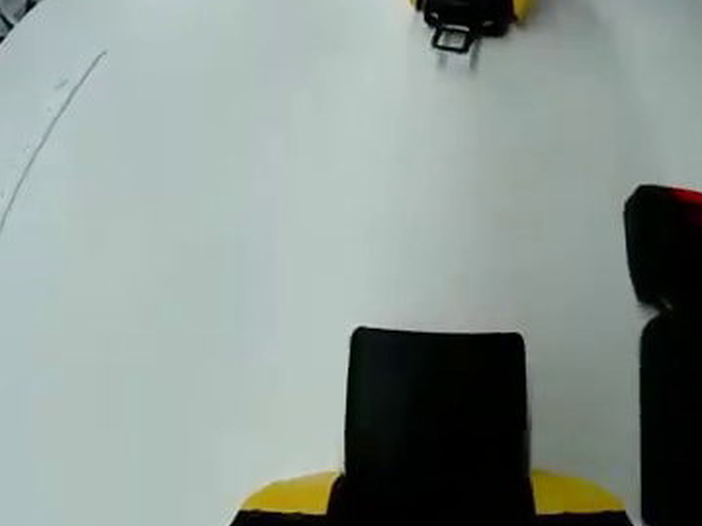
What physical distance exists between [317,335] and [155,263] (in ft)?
0.29

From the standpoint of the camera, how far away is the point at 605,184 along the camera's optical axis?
15.5 centimetres

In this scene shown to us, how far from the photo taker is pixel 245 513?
0.267 ft

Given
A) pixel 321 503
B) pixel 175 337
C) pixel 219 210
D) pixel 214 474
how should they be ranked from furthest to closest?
1. pixel 219 210
2. pixel 175 337
3. pixel 214 474
4. pixel 321 503

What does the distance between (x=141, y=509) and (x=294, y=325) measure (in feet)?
0.33

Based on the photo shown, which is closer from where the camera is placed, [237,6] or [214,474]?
[214,474]

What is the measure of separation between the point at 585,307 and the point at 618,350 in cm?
2.1

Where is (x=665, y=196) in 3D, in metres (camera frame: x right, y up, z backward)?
(0.113, 0.026, -0.117)

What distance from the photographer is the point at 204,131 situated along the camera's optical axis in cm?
21.1

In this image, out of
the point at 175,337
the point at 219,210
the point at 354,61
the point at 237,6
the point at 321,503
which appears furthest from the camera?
the point at 237,6

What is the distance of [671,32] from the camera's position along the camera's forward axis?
0.661ft

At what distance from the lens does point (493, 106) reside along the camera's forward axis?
0.18 m

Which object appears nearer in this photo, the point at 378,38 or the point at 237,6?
the point at 378,38

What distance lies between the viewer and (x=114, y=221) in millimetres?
196

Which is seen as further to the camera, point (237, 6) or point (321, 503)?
point (237, 6)

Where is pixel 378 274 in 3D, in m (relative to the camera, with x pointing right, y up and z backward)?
(0.010, -0.004, -0.155)

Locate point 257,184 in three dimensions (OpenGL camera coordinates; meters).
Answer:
(-0.044, 0.036, -0.185)

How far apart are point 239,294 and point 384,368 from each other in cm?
8.2

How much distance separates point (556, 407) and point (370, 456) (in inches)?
2.75

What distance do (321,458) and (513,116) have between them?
170 mm

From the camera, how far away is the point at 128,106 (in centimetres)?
24.4

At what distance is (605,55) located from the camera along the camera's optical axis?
0.19 metres

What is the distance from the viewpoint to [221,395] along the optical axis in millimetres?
145
